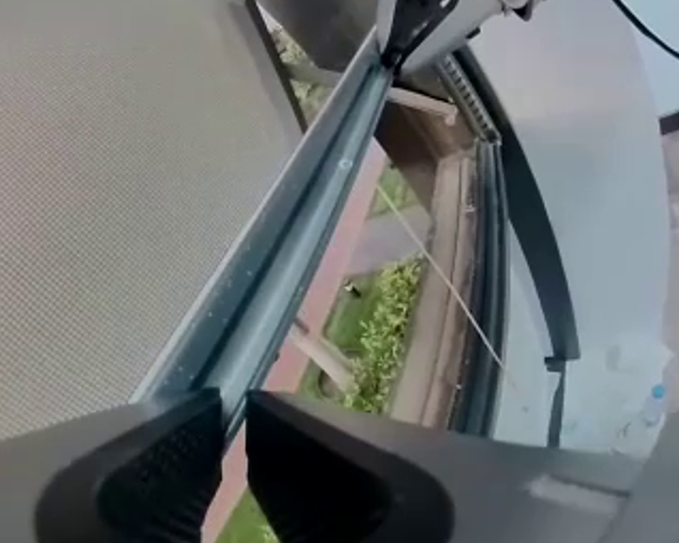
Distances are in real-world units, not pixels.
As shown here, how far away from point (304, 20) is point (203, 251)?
0.446 metres

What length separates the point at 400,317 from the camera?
4601mm

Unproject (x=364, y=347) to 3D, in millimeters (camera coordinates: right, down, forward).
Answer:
(362, 1059, 4654)

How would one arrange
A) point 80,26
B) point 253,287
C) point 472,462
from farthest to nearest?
point 80,26 > point 253,287 > point 472,462

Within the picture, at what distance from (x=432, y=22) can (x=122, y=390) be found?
1.671 feet

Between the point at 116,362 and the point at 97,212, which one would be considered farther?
the point at 116,362

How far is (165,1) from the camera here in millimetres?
310

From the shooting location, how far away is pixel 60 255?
24.9cm

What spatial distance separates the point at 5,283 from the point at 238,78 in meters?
0.459

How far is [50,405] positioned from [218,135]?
1.428 feet

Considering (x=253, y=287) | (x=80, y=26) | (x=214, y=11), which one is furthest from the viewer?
(x=214, y=11)

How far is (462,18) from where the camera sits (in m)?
0.215

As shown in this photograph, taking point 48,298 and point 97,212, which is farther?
point 97,212

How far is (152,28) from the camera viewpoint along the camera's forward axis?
302mm

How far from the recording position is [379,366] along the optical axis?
4.328 meters

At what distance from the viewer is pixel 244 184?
20.04 inches

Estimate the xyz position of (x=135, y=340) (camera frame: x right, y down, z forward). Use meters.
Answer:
(-0.250, 0.096, 0.350)

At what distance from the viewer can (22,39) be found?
164mm

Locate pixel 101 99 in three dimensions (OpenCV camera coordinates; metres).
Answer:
(-0.256, -0.196, 0.262)

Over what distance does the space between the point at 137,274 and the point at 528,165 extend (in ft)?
2.257

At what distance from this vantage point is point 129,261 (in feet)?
1.085

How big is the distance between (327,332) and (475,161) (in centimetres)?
491.9
